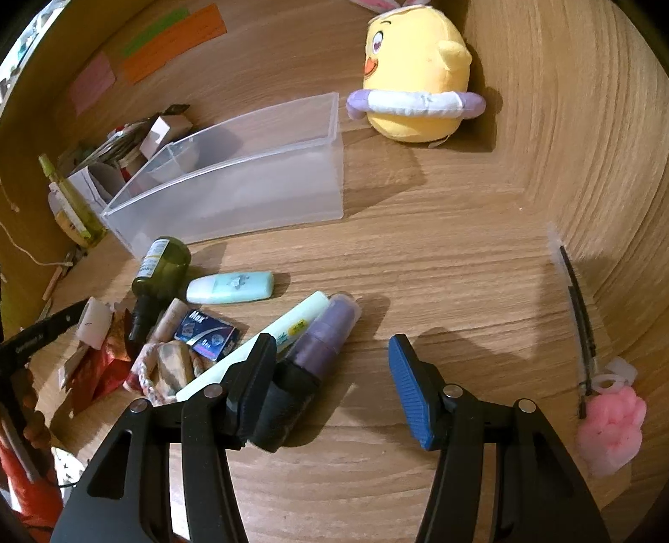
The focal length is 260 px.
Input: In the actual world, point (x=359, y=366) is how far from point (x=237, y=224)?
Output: The distance is about 0.162 m.
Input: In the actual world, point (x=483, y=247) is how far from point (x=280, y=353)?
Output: The distance is about 0.153 m.
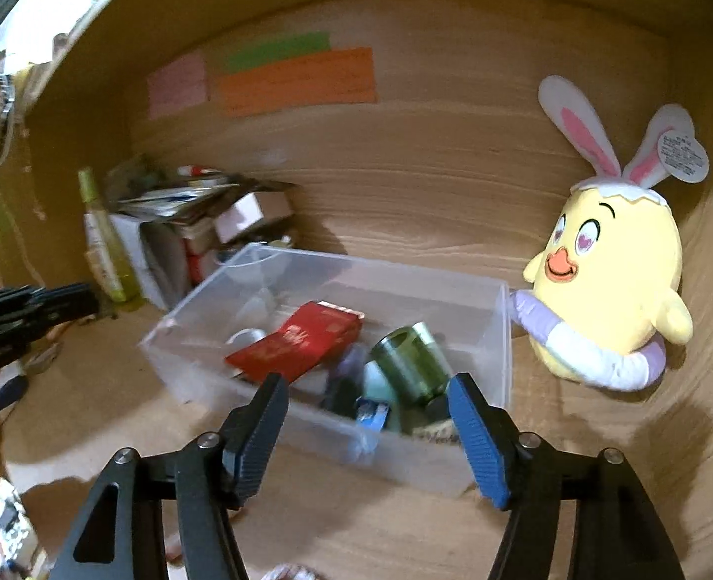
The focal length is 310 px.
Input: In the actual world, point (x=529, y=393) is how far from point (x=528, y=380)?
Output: The distance is about 0.016 m.
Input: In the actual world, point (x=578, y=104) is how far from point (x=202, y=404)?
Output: The distance is about 0.432 m.
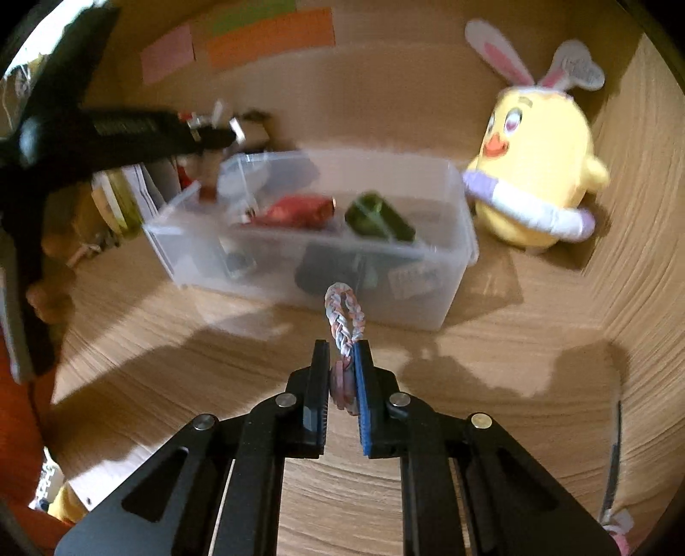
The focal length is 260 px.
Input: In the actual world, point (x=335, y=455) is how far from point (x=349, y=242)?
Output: The distance is about 0.123 m.
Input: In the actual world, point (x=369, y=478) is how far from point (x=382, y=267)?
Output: The distance is about 0.123 m.
